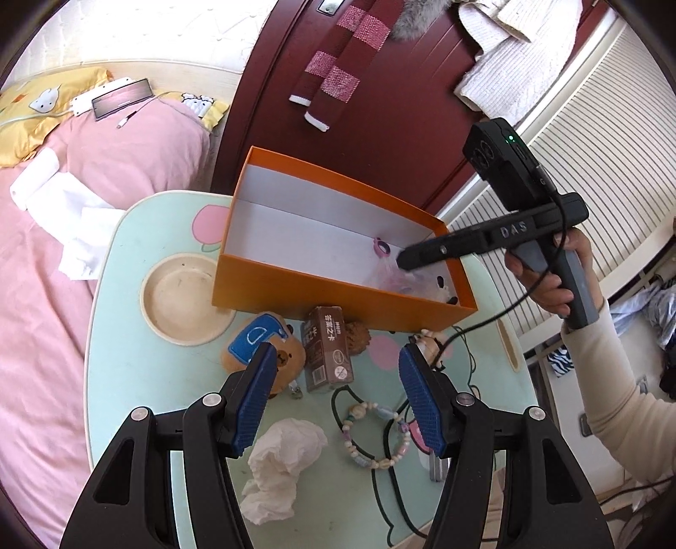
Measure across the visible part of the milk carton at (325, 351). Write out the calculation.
True size ≈ 5.6 cm
Edge pixels: (318, 306), (331, 386)
Size in the image = √((331 − 318)² + (386 − 306)²) = 81 px
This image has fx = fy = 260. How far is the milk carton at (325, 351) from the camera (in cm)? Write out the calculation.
Depth = focal length × true size ÷ size in the image = 260 × 5.6 ÷ 81 = 18.0 cm
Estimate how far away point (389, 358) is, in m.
0.24
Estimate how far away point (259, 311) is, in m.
0.20
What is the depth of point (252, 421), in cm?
7.6
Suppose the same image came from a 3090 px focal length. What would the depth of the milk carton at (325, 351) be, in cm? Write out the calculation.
Depth = focal length × true size ÷ size in the image = 3090 × 5.6 ÷ 81 = 213.6 cm
